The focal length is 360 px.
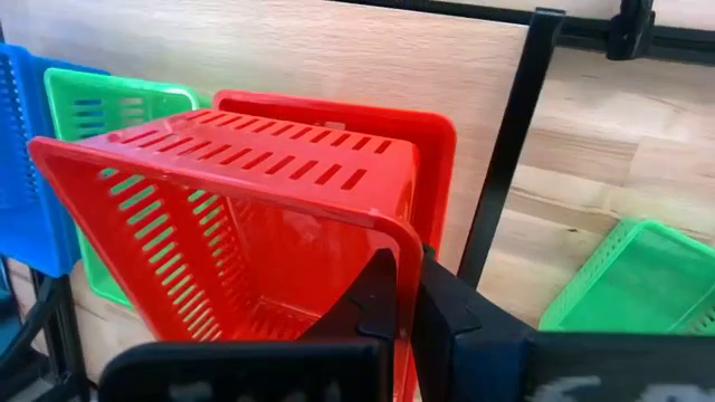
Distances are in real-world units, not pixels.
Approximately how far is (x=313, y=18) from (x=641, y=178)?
0.938 ft

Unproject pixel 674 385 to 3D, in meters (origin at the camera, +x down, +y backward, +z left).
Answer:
(0.018, -0.036, -0.031)

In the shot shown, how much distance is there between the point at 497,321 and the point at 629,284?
1.114 feet

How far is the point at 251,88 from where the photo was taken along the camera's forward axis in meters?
0.232

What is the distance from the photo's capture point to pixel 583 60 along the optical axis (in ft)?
0.929

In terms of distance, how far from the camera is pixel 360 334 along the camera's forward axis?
0.059 meters

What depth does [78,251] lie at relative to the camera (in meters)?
0.260

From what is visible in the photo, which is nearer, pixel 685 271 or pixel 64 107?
pixel 64 107

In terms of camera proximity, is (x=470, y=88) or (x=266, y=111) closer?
(x=266, y=111)

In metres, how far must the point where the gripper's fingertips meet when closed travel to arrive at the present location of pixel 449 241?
0.108

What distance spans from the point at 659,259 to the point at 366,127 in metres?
0.308

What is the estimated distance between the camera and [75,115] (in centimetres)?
22.3

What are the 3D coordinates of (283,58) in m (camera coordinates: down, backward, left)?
(-0.088, -0.218, 0.048)

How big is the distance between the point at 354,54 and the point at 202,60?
0.359ft

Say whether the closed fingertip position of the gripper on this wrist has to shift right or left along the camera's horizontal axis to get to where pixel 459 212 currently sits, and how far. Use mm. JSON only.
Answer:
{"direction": "right", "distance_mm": 44}

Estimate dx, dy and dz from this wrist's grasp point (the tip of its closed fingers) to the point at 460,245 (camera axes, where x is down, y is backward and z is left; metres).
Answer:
(0.005, -0.099, -0.046)

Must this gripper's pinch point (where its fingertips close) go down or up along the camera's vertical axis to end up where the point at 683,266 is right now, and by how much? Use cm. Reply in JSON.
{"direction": "down", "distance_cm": 3.5}

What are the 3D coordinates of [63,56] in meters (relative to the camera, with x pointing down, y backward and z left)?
(-0.115, -0.281, 0.235)

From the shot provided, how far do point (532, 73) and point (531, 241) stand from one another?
0.233 metres

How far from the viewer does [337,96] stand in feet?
0.694

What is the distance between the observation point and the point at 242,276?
0.681 feet

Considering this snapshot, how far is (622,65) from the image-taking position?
275mm

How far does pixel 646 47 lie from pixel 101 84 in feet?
1.153

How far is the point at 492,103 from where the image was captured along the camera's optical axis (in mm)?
181

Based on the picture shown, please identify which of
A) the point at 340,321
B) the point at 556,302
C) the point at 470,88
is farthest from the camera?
the point at 556,302

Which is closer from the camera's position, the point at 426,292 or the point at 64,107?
the point at 426,292

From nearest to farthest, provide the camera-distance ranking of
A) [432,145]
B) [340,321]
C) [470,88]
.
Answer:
1. [340,321]
2. [432,145]
3. [470,88]
